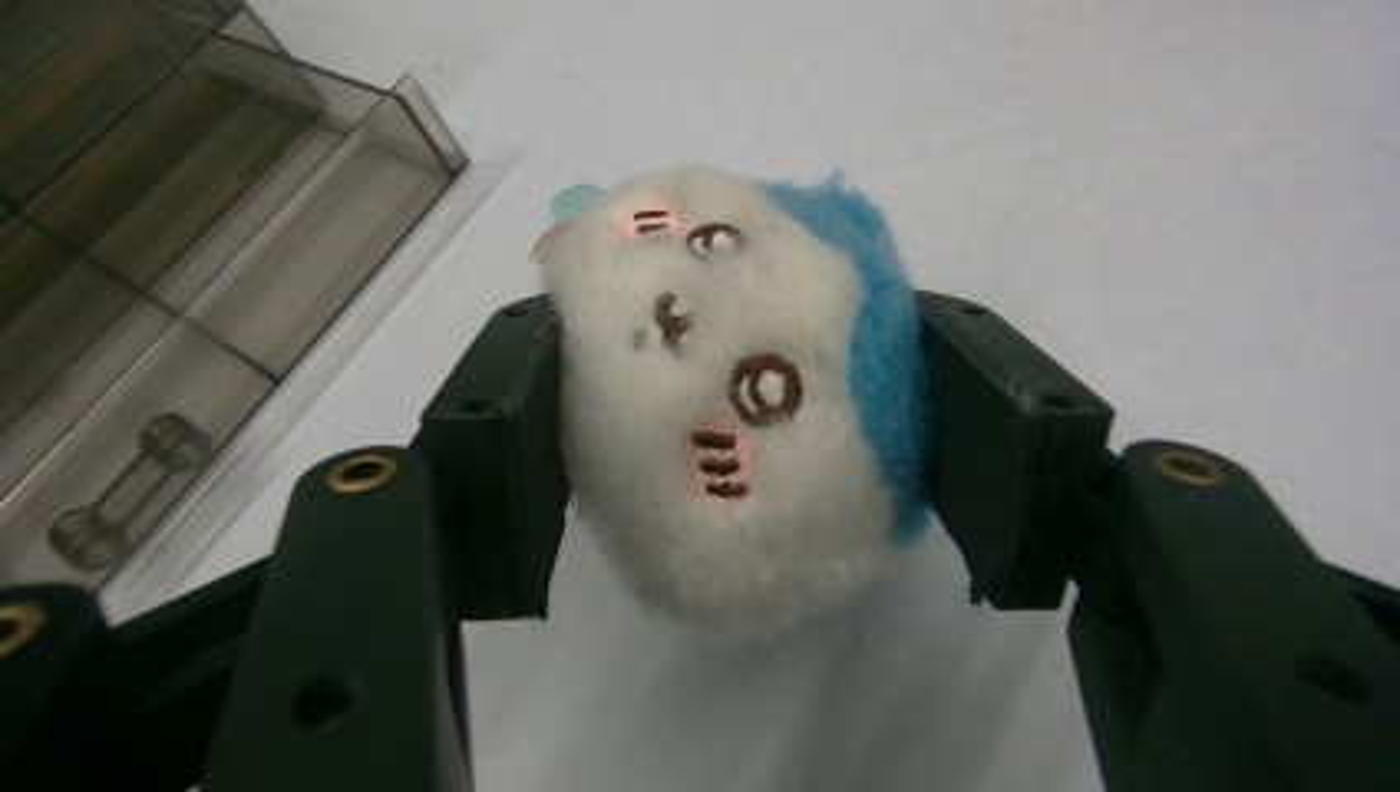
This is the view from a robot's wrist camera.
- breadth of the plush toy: 5 centimeters.
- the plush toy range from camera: 9 centimeters.
